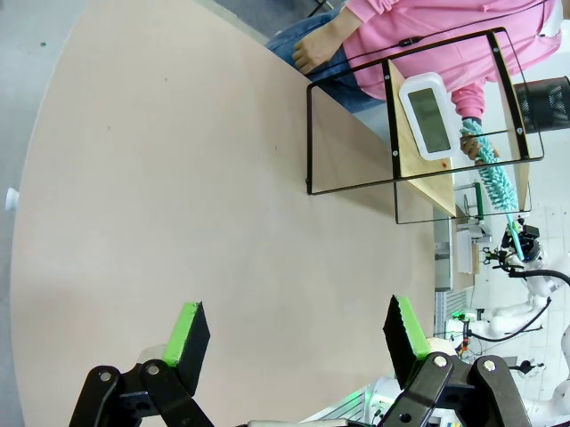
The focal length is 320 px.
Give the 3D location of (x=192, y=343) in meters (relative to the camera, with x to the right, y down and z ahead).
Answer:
(-0.039, 0.045, 0.118)

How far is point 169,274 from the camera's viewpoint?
0.978 feet

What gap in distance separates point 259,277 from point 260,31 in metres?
1.789

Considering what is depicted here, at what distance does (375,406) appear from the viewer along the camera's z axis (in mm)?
911

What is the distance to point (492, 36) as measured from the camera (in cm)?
33.2

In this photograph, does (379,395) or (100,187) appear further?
(379,395)

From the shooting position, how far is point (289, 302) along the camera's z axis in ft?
1.449

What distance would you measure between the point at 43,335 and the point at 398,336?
9.96 inches

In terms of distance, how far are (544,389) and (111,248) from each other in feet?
11.218

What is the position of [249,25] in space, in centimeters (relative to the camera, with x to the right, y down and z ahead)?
(-24.2, -118.8, 159.9)

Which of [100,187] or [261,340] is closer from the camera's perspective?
[100,187]

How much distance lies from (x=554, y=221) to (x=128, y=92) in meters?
3.312

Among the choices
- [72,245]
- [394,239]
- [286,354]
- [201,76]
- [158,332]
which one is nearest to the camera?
[72,245]

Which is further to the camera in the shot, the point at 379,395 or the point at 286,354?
the point at 379,395

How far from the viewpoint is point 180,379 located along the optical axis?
0.322ft

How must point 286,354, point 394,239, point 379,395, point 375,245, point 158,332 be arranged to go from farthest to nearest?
point 379,395 → point 394,239 → point 375,245 → point 286,354 → point 158,332

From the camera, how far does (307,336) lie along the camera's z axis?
18.44 inches

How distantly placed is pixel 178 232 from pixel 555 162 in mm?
3257

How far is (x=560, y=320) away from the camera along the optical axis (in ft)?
7.083

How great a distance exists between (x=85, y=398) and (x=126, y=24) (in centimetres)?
35.4

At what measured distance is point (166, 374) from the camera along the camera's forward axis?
0.294ft

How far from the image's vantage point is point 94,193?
244mm

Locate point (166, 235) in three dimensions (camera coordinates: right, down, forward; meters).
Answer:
(-0.123, 0.005, 0.300)
